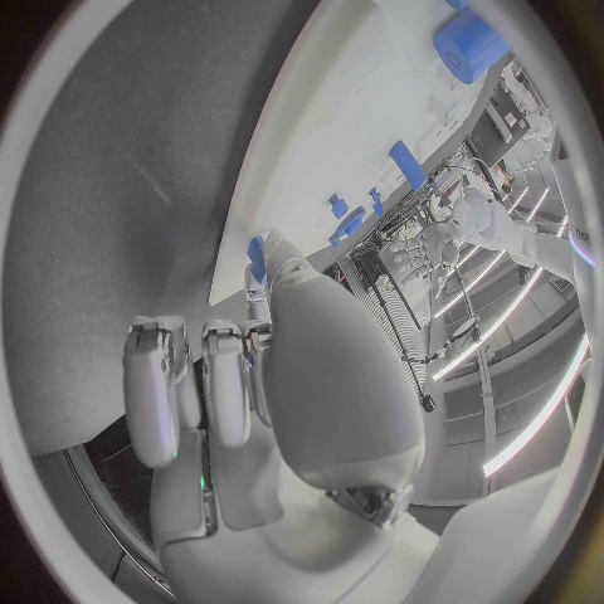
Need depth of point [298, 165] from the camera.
7.6 centimeters
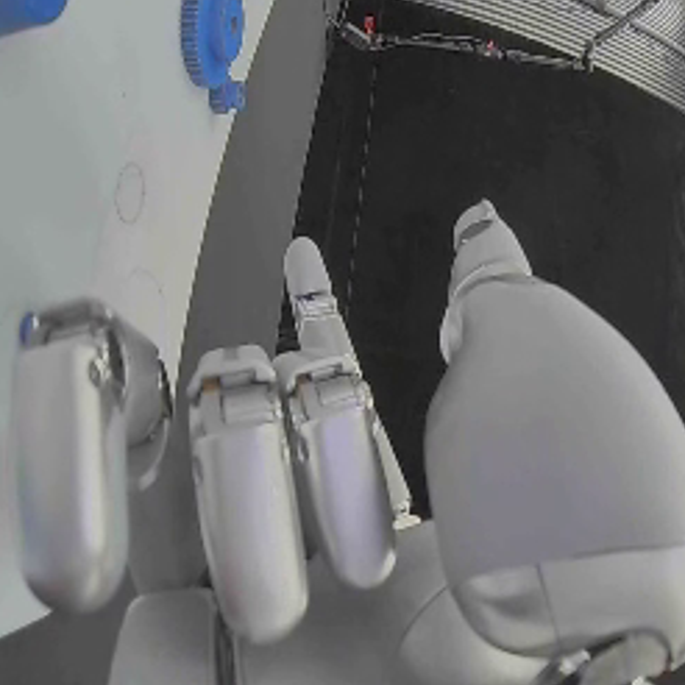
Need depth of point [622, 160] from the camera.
93.2 centimeters
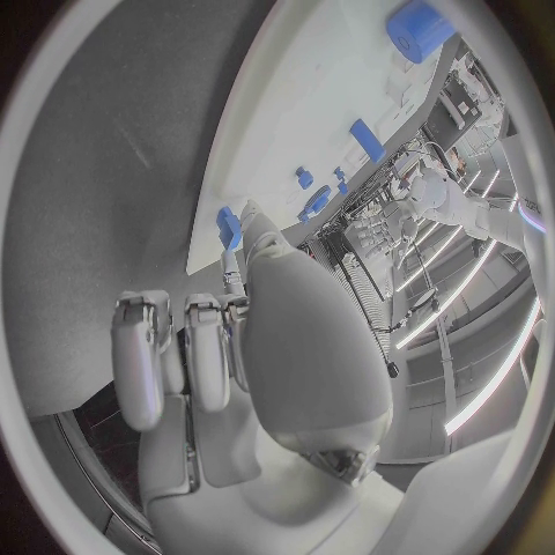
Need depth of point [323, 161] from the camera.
15.5 centimeters
